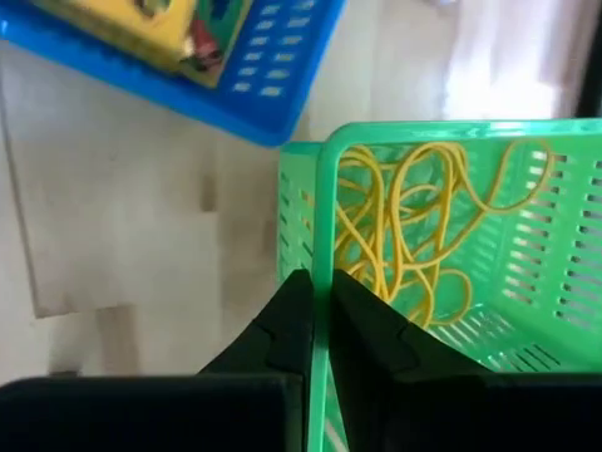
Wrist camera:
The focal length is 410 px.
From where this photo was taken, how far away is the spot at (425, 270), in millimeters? 197 mm
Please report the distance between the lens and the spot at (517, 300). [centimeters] 21.0 cm
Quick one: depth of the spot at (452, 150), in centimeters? 17.1 cm
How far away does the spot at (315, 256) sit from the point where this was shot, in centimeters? 9.2 cm
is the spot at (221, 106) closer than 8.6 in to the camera Yes
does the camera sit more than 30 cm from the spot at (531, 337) No
